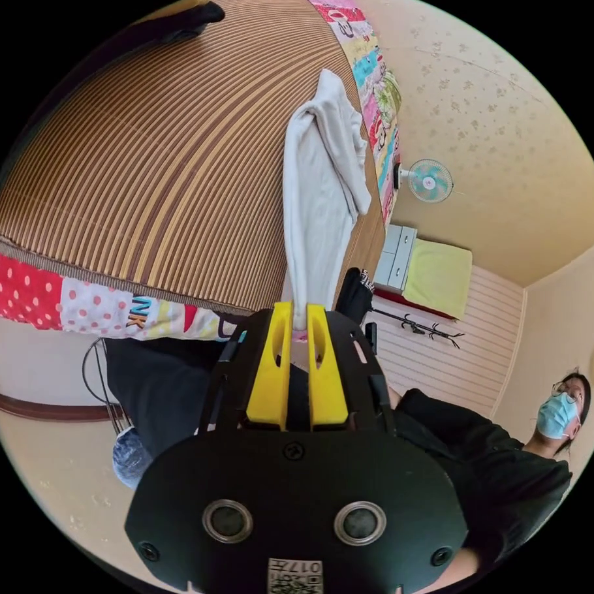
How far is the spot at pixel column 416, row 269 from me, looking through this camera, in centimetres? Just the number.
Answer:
184.4
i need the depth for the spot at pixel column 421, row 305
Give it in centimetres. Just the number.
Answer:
178.4
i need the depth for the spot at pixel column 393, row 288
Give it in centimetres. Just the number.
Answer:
185.7
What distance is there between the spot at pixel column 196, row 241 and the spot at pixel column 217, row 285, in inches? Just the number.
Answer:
2.4
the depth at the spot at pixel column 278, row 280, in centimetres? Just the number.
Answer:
32.1
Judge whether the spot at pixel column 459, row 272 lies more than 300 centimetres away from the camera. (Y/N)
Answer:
N
